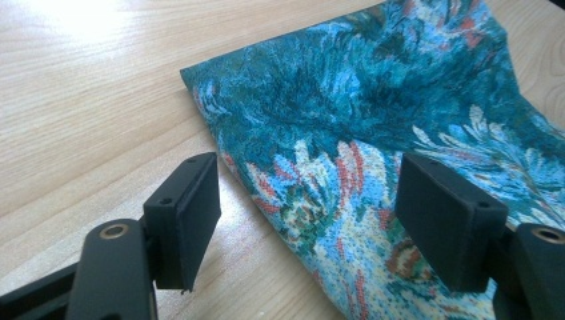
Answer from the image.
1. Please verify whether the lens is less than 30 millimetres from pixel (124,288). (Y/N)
N
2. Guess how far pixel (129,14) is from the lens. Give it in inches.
around 7.3 inches
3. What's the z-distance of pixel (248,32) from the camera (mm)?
around 199 millimetres
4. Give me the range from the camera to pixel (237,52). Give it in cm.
around 15.4 centimetres
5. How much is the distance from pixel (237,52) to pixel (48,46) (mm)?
around 108 millimetres
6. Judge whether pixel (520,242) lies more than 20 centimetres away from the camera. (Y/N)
N
